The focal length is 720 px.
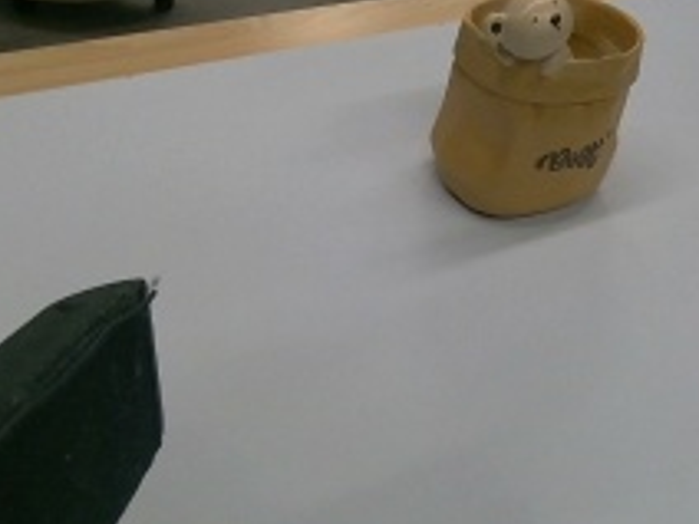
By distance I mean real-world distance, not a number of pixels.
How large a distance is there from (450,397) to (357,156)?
151 mm

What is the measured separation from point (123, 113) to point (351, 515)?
257 mm

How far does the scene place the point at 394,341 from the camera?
0.269m

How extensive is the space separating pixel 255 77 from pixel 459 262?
0.184 meters

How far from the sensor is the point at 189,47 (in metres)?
0.479

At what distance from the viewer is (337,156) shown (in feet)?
1.177

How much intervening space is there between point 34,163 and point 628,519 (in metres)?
0.299

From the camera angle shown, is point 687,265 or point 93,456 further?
point 687,265

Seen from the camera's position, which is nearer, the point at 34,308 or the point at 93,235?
the point at 34,308

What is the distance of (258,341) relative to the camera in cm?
26.8

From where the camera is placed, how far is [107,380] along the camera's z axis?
8.0 cm

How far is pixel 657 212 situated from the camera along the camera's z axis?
330 millimetres

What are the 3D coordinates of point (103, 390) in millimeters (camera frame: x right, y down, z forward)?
(-27, 14, 79)

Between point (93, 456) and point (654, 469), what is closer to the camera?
point (93, 456)

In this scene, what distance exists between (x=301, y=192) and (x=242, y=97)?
95 millimetres

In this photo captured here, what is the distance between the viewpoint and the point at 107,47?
479 millimetres

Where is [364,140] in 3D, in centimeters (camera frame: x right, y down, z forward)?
(0.8, -6.3, 36.9)

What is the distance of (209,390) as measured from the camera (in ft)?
0.824

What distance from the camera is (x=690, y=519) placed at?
21.5 cm

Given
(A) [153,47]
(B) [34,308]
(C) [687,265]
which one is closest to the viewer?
(B) [34,308]

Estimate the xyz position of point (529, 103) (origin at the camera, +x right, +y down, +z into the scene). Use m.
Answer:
(0.072, -0.064, 0.284)

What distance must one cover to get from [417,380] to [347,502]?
5.3cm

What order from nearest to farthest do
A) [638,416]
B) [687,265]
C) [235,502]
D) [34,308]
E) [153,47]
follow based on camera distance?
[235,502] → [638,416] → [34,308] → [687,265] → [153,47]
